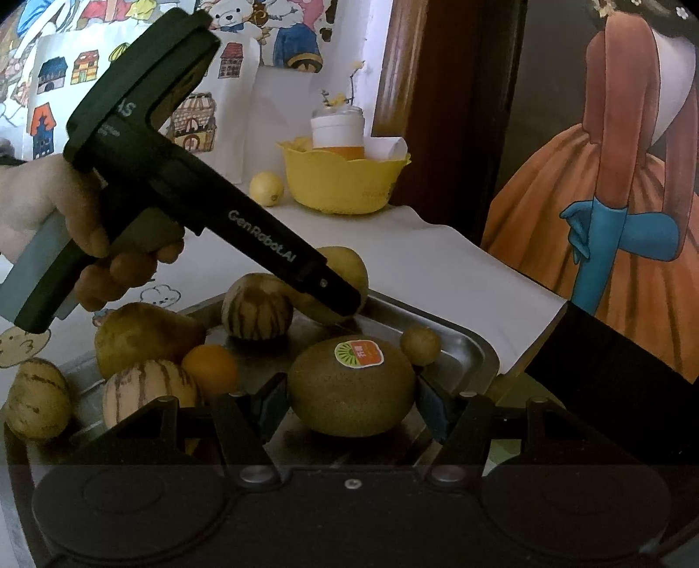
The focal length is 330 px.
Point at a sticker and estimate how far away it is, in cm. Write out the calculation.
Position in the image: (360, 354)
Edges: (335, 357), (381, 350)
Size in the image = √((381 − 335)² + (357 − 350)²) = 47 px
Real size ≈ 1.9 cm
Depth = focal length × real size ÷ size in the image = 330 × 1.9 ÷ 47 = 13.3 cm
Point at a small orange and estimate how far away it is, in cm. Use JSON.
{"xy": [212, 365], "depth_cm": 15.9}
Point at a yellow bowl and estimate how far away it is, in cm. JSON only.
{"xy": [326, 182], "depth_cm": 43.3}
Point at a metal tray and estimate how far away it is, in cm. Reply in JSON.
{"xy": [467, 363], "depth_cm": 21.1}
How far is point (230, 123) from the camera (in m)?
0.436
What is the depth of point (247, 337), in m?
0.214
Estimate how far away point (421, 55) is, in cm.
44.0
